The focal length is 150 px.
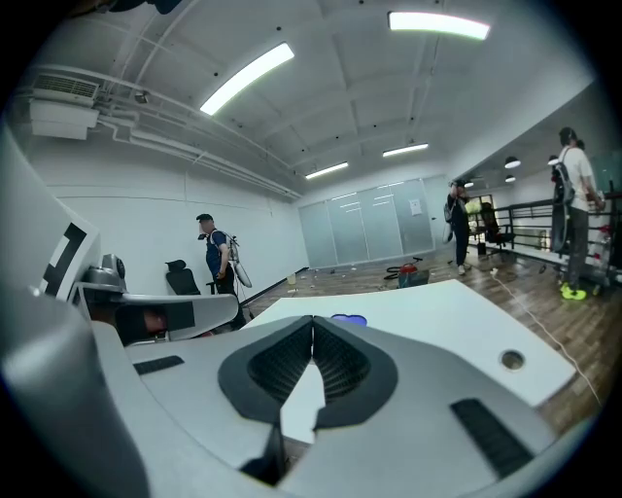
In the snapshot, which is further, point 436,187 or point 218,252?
point 436,187

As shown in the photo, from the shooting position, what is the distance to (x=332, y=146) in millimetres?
3579

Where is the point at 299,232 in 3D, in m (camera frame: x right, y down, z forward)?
(-0.461, -0.505, 5.311)

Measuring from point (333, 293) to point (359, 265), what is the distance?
2.065m

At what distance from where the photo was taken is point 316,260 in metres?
5.254

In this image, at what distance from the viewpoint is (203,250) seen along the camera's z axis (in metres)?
2.193

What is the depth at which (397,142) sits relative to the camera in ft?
11.723

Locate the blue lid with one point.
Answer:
(349, 318)

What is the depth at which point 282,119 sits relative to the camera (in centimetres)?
252.1

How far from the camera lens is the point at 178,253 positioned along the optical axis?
1.783 m

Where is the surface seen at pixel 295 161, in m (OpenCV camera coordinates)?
(-0.494, -2.535, 4.023)

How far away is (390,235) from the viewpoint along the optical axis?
13.911 feet

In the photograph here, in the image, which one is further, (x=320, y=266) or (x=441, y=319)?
(x=320, y=266)

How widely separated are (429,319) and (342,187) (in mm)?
4902

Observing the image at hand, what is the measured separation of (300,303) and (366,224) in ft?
14.173

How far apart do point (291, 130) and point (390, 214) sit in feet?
11.896

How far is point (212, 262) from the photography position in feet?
5.471
